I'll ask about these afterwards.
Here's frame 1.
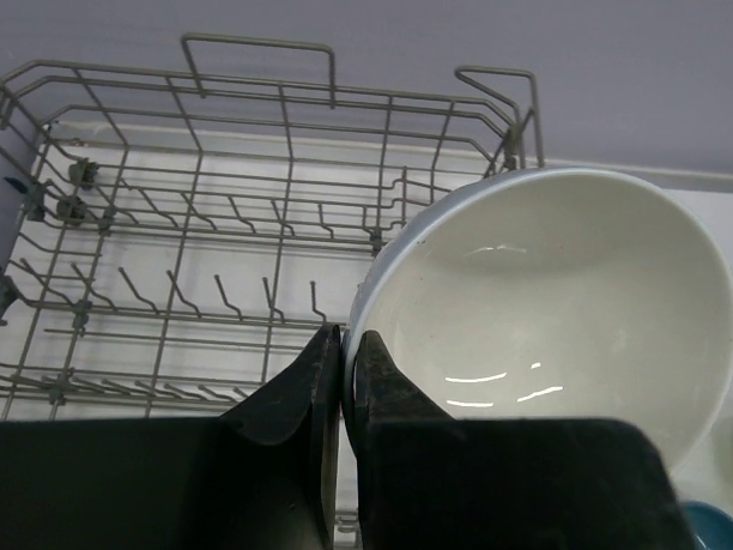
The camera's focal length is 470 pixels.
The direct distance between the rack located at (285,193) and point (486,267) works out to 433 mm.
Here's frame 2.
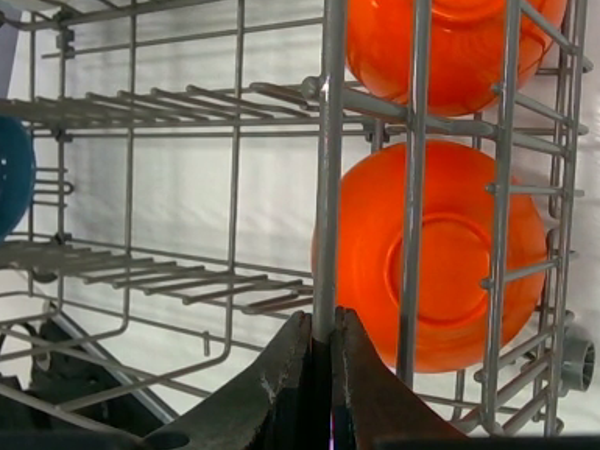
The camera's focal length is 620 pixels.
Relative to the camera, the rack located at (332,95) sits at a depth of 120 mm.
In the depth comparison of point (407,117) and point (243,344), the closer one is point (407,117).
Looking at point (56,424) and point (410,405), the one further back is point (56,424).
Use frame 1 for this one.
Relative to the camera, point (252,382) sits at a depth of 491 mm.
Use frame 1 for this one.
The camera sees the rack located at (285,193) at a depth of 568 mm.
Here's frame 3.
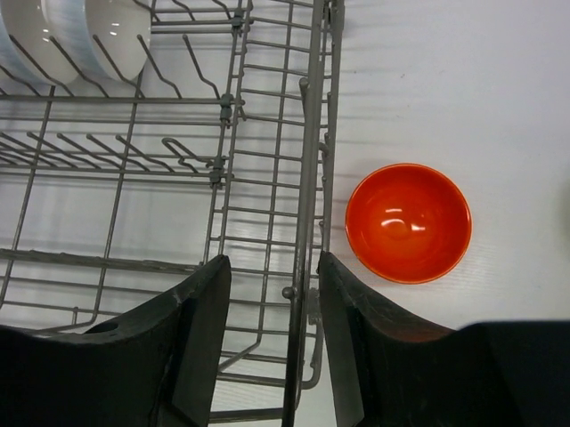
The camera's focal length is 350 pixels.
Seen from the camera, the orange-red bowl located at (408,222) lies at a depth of 349 mm.
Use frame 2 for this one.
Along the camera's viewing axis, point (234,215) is 430 mm out.
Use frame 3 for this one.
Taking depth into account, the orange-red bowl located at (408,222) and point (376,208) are 34 mm apart.
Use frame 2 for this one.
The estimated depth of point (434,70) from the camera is 241 mm.
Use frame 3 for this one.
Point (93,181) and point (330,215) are 275 mm apart.
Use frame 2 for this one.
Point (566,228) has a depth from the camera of 287 mm.
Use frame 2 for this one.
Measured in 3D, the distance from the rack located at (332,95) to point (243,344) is 360 mm.
